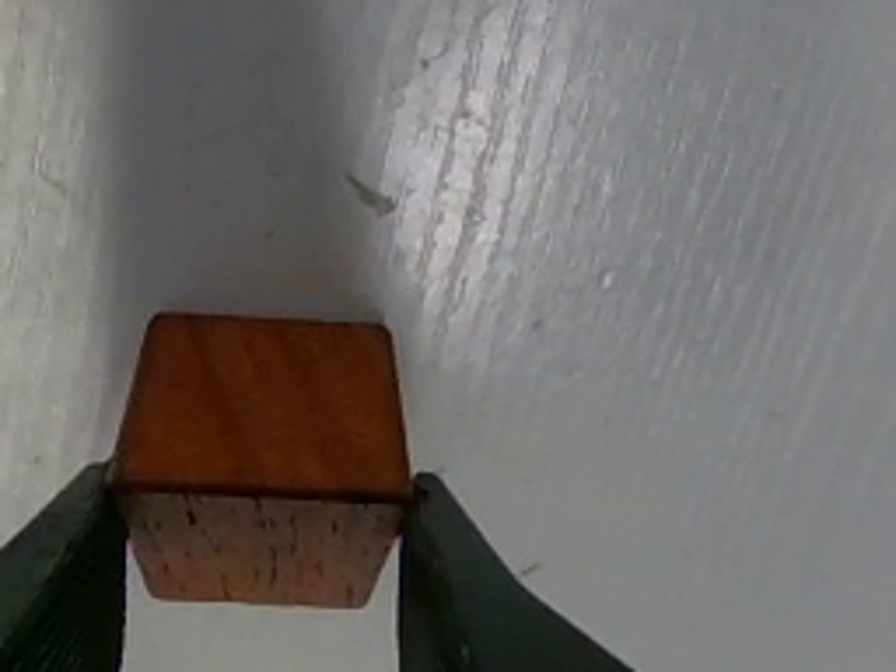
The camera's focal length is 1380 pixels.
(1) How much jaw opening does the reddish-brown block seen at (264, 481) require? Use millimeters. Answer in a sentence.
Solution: The true width of the reddish-brown block seen at (264, 481) is 31 mm.
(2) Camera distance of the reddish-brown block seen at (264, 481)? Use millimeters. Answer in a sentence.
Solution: The z-distance from the camera to the reddish-brown block seen at (264, 481) is 143 mm.
